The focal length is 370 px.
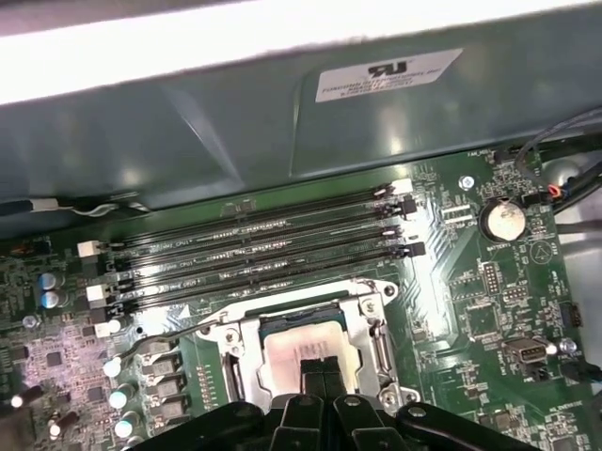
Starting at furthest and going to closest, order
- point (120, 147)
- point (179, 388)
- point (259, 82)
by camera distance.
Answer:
1. point (179, 388)
2. point (120, 147)
3. point (259, 82)

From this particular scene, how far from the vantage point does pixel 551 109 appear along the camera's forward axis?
0.144 meters

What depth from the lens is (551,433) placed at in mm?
192

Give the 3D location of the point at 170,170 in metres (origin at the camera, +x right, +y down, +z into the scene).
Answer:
(-0.045, -0.021, 0.130)

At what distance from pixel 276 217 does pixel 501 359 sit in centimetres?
13.8

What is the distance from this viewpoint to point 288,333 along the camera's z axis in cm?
17.9

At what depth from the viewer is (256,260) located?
0.611 feet

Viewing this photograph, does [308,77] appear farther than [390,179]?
No

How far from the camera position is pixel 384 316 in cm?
18.5

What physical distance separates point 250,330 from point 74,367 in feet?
0.292

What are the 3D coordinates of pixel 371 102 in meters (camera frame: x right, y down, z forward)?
(0.019, -0.033, 0.097)

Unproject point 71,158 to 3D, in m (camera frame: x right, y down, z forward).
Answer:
(-0.061, -0.019, 0.099)

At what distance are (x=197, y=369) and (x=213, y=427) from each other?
96 millimetres

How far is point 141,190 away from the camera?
0.152 metres

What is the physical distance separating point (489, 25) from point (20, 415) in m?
0.234

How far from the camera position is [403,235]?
0.177 m

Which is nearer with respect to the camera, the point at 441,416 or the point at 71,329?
the point at 441,416

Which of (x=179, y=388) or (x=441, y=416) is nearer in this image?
(x=441, y=416)

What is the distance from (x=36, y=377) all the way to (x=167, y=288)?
7.7 cm

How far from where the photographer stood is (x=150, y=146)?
10.0 centimetres

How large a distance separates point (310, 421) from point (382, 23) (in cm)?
9.2

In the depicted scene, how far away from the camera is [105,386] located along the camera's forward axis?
18.1cm

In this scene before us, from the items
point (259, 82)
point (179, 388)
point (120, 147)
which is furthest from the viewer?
point (179, 388)
